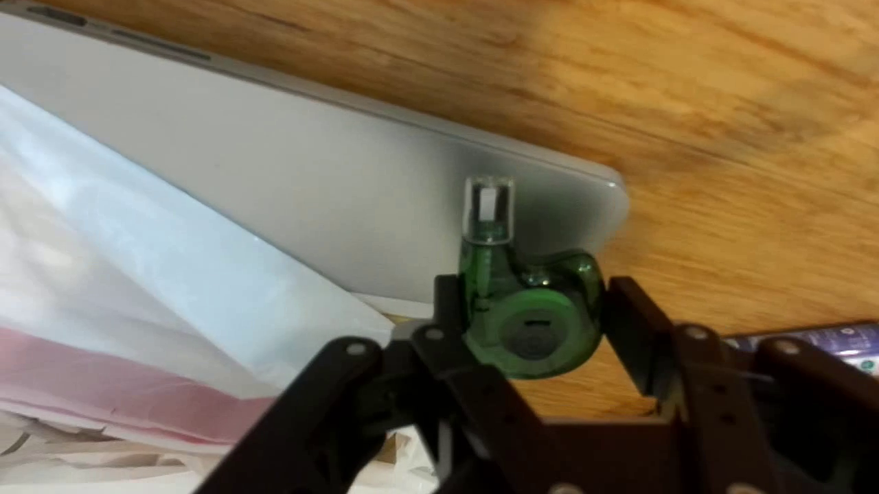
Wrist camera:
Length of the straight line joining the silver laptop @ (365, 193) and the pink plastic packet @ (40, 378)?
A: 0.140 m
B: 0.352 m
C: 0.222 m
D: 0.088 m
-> A
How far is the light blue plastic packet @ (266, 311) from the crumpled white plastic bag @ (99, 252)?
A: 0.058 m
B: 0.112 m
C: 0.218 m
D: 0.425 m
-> A
